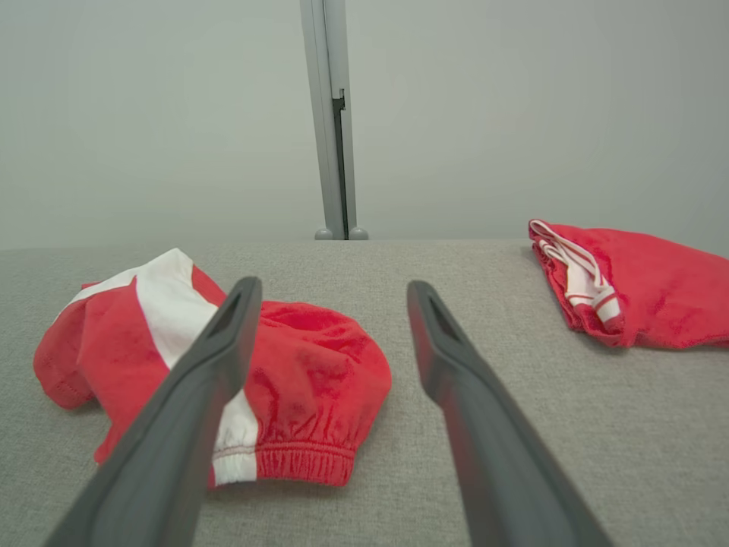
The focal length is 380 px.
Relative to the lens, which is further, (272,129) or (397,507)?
(272,129)

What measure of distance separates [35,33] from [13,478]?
0.769 meters

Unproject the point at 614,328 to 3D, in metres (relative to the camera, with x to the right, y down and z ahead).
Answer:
(0.168, 0.037, 0.258)

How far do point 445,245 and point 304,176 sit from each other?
0.362 meters

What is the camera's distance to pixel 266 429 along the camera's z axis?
172 millimetres

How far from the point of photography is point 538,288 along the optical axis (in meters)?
0.341

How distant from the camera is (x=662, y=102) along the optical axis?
0.573 metres

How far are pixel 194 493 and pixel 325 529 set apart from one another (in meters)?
0.148

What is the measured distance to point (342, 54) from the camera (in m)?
0.578

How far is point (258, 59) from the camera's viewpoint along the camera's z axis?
0.587 m

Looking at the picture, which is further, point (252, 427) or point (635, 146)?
point (635, 146)

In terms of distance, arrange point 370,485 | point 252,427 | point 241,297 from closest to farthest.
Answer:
1. point 241,297
2. point 252,427
3. point 370,485

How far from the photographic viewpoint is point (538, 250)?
39.2 centimetres

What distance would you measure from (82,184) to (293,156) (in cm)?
47.7

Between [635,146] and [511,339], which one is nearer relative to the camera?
[511,339]

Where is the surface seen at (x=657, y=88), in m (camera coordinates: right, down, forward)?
(0.438, -0.276, 0.563)

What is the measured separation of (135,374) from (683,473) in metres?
0.291

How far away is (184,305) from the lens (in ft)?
0.655

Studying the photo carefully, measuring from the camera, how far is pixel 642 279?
12.16 inches

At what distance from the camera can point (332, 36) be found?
56.6cm

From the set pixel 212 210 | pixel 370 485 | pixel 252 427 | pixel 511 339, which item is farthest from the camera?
pixel 212 210

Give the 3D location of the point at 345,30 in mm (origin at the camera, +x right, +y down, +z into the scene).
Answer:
(-29, -374, 559)

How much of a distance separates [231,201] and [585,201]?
655 mm
